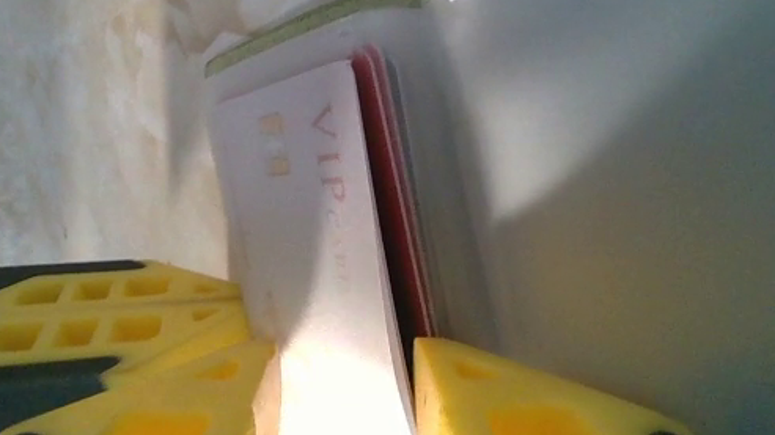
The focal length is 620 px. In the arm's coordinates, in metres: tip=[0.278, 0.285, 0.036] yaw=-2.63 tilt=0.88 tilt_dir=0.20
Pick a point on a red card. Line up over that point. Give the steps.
Red card: pixel (392, 178)
Spot straight below the gripper: (377, 354)
Offset right in the image: about 0.000 m
Offset up in the image: about 0.029 m
Image right, in the arm's axes = (cos(yaw), sin(yaw)) = (cos(-2.63), sin(-2.63)) = (-0.872, -0.490)
Image up, in the arm's axes = (-sin(yaw), cos(yaw)) = (0.490, -0.872)
Move = offset right * image right + offset up * image up = 0.000 * (-0.872, -0.490) + 0.029 * (0.490, -0.872) = (0.014, -0.025) m
New position = tip + move = (0.278, 0.285) + (0.014, -0.025) = (0.292, 0.260) m
Length of the move = sqrt(0.014^2 + (-0.025)^2) = 0.029 m
Already lined up (within 0.02 m)? 0.029 >= 0.02, so no
